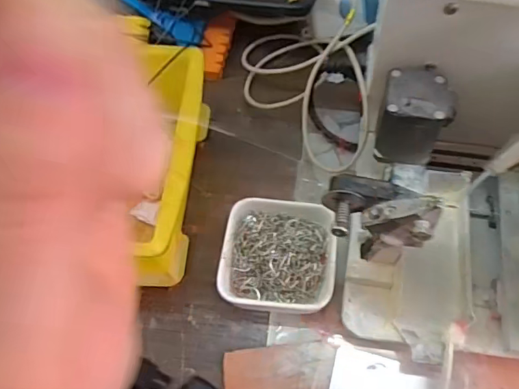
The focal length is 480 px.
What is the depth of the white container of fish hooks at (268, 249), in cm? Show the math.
Endpoints: (219, 257), (336, 257)
Real size ~ 8.9 cm
Size in the image = 336 - 219 = 117 px
Distance = focal length * real size / size in the image = 480 * 8.9 / 117 = 36.5 cm
